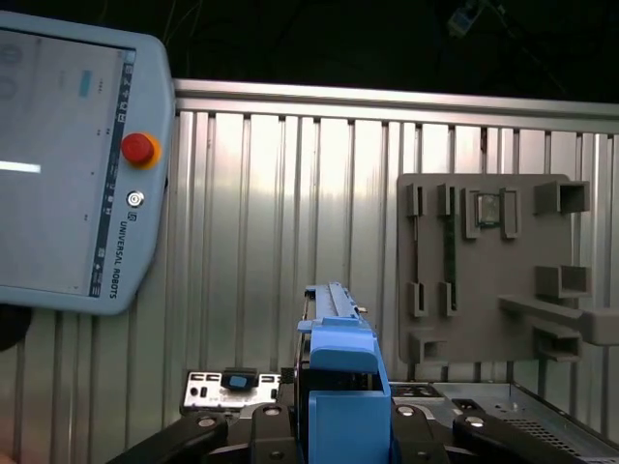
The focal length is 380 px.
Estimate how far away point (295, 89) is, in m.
0.437
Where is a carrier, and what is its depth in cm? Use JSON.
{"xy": [343, 386], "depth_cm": 11.0}
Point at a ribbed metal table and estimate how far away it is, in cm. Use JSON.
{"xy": [289, 212], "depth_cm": 43.5}
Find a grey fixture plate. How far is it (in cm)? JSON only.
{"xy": [485, 270], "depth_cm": 43.9}
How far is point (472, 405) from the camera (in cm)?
40.4
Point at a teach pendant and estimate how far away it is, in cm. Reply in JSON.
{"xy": [68, 164], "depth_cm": 39.2}
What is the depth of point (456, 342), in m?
0.437
